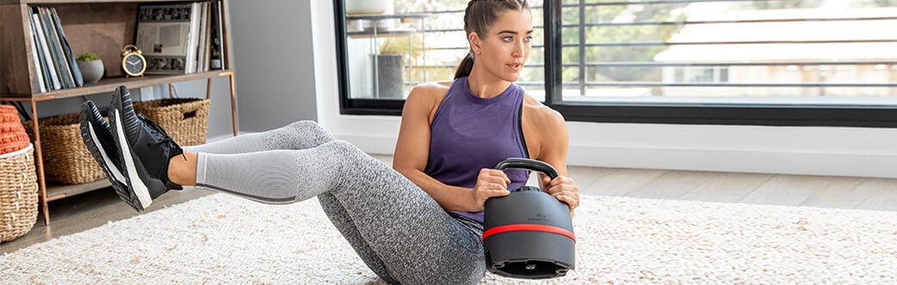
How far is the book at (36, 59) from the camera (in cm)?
266.8
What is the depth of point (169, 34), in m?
3.338
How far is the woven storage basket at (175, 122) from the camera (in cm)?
322.3
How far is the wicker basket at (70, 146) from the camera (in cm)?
275.6
